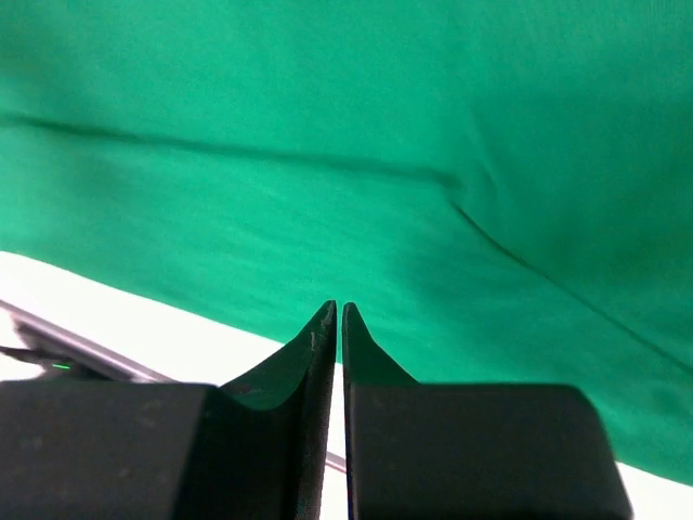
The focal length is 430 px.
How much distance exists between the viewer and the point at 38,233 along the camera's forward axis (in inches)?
12.40

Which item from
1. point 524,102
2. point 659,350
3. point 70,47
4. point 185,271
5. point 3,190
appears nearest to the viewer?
point 524,102

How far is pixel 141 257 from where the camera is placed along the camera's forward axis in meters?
0.269

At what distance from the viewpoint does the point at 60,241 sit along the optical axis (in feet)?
1.003

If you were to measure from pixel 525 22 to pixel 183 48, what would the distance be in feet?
0.419

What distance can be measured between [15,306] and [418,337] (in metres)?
0.470

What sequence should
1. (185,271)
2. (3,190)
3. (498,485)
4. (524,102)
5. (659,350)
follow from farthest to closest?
(3,190), (185,271), (659,350), (524,102), (498,485)

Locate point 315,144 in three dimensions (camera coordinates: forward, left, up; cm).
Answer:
(16.3, 1.6, 4.3)

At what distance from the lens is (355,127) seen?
5.97 inches

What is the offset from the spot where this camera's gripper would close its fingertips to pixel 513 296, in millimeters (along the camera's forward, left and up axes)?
(11, -65, 4)

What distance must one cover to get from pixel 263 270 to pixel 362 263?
0.061 metres

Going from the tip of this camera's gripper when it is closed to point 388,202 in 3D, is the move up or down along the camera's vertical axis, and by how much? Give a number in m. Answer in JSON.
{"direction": "up", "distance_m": 0.040}

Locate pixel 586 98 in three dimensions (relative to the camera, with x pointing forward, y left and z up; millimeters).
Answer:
(114, -63, 43)

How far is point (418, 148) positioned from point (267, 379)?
0.314 ft

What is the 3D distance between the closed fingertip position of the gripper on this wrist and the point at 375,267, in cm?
4.0

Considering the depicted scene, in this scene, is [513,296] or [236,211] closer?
[513,296]

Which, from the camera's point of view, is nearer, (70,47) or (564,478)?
(564,478)

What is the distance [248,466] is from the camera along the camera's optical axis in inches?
1.74

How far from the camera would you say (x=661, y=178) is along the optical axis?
0.381 feet

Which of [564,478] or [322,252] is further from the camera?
[322,252]

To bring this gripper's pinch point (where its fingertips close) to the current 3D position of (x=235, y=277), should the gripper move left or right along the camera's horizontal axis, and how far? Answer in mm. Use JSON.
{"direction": "left", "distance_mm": 61}

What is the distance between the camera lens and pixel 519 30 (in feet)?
0.372

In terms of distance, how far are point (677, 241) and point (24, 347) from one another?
1.932ft

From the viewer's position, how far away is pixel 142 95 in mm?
190

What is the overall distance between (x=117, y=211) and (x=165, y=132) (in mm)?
83

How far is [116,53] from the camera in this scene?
184 mm

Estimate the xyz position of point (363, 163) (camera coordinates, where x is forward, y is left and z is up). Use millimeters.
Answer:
(158, -3, 35)
